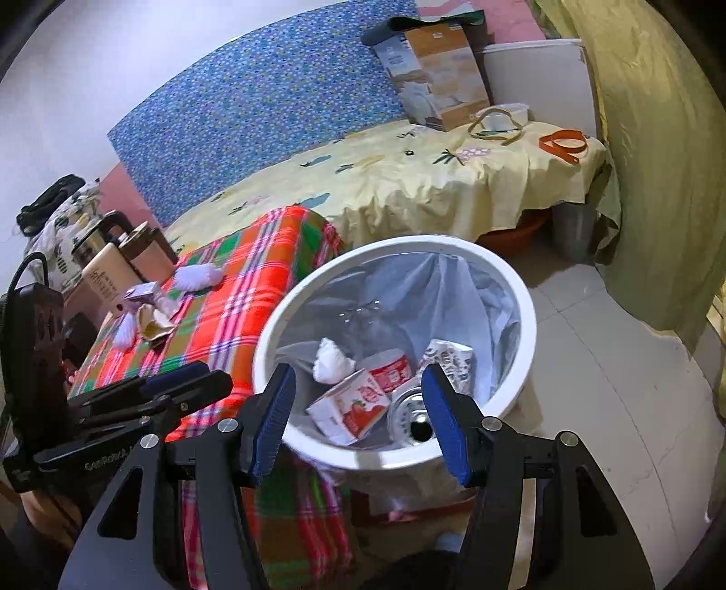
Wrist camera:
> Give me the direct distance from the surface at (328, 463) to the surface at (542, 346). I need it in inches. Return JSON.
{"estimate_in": 28.5}
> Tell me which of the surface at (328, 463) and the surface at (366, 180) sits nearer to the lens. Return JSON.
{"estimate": "surface at (328, 463)"}
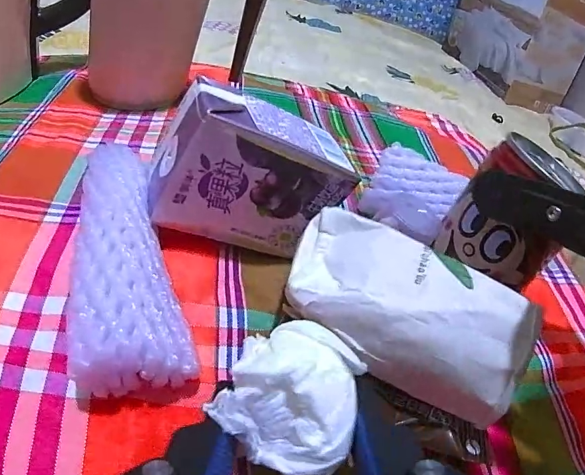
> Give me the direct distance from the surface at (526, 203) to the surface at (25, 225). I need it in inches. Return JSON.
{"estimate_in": 7.7}
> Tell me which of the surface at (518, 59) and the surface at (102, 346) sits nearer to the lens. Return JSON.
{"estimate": "surface at (102, 346)"}
